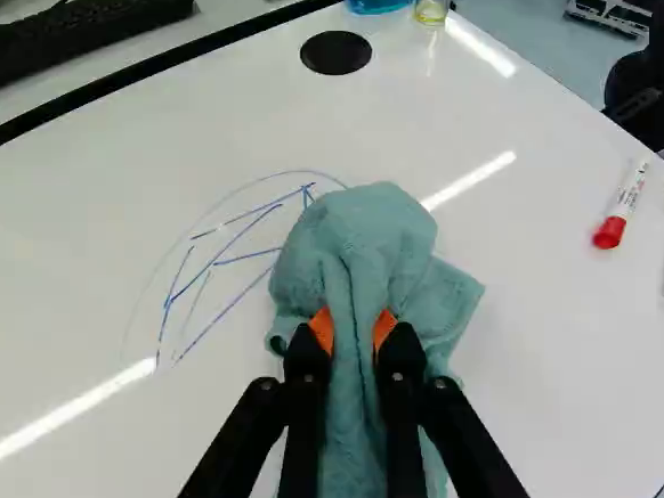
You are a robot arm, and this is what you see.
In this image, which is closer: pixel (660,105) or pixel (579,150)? pixel (579,150)
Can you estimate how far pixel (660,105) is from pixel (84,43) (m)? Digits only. 1.151
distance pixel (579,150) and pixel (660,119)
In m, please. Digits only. 0.703
